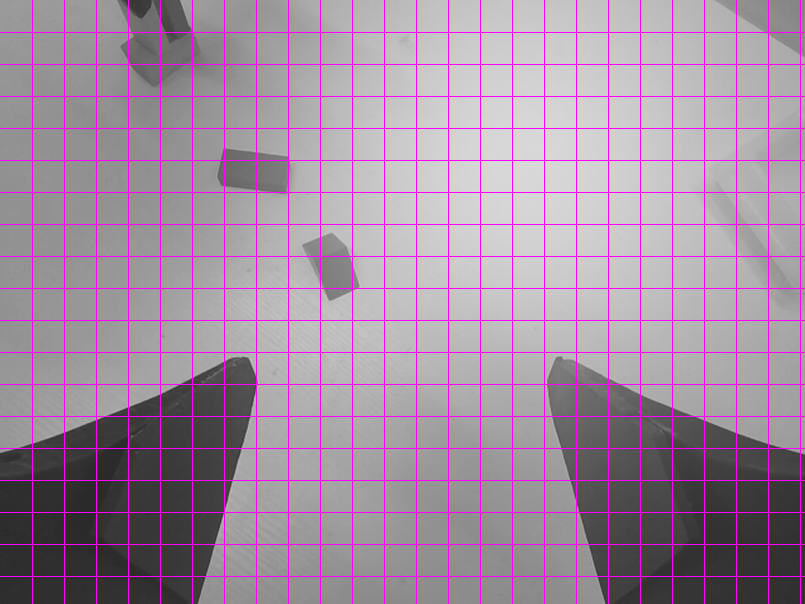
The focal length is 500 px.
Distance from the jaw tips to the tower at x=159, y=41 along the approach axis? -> about 0.301 meters
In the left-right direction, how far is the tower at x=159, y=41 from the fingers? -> 0.180 meters to the left
